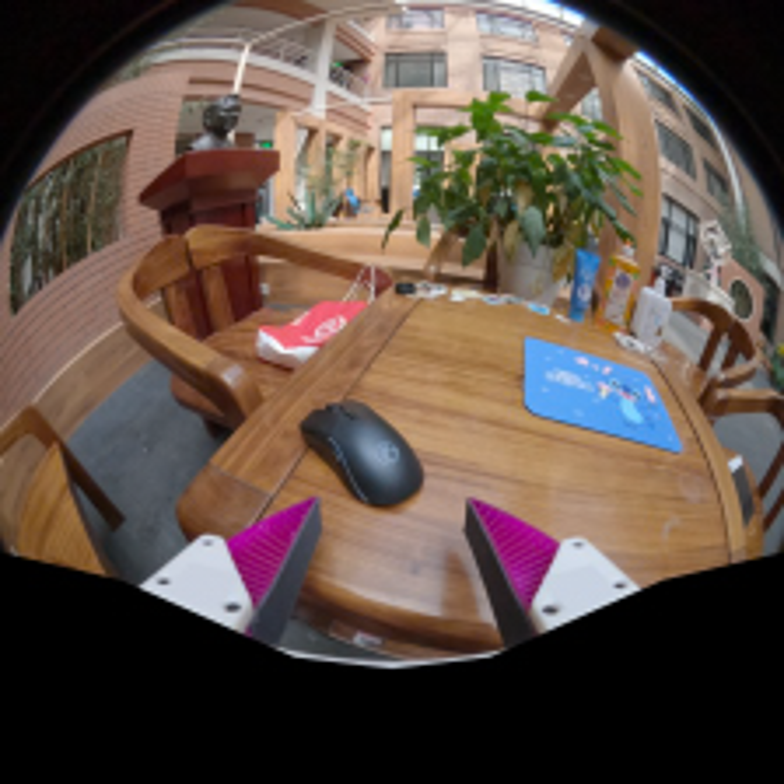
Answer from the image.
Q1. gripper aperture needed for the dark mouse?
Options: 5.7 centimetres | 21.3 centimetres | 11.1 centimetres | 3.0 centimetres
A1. 5.7 centimetres

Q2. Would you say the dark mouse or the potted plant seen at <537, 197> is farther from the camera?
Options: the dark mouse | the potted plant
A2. the potted plant

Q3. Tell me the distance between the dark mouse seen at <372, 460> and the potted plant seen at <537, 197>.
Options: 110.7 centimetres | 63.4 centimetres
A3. 110.7 centimetres

